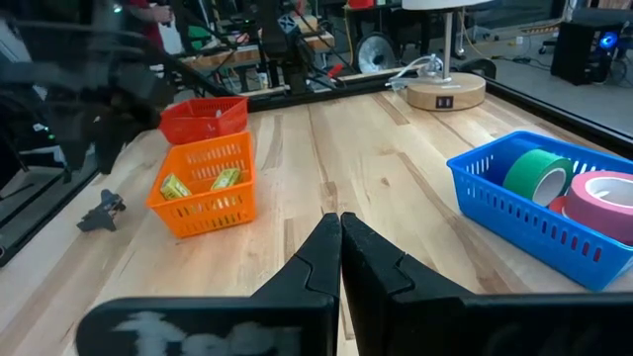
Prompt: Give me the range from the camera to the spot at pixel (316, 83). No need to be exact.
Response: About 76 cm

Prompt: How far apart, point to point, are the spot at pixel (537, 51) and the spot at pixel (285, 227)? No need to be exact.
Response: About 446 cm

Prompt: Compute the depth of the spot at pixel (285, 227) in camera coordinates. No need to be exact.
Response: About 35 cm

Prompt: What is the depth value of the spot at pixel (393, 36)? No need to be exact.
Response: About 334 cm

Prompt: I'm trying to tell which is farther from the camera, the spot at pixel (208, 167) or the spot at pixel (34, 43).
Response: The spot at pixel (208, 167)

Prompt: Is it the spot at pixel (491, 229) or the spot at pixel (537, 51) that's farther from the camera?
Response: The spot at pixel (537, 51)

